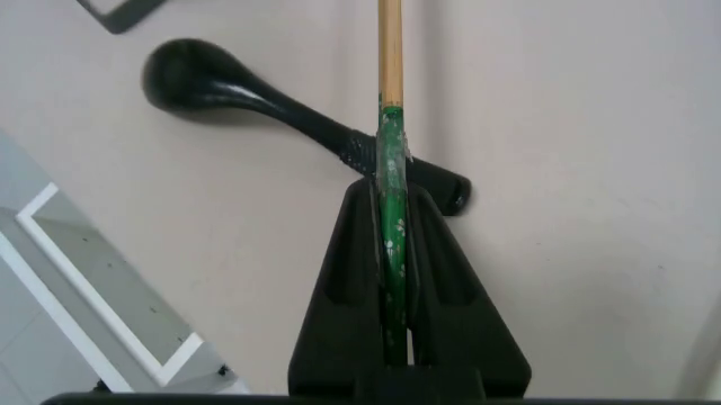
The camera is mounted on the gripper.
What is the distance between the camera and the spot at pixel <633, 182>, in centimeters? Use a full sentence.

The spot at pixel <633, 182> lies at roughly 17.2 cm from the camera.

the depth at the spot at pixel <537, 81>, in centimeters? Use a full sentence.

The spot at pixel <537, 81> lies at roughly 19.3 cm from the camera.

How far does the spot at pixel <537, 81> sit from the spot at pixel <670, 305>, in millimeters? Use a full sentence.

Taking depth into account, the spot at pixel <670, 305> and the spot at pixel <537, 81> are 119 mm apart.

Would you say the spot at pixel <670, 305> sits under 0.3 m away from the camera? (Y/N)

Y

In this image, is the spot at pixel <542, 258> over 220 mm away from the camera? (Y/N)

N

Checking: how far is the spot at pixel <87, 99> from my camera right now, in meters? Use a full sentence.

Measured from the camera, the spot at pixel <87, 99> is 0.197 m away.

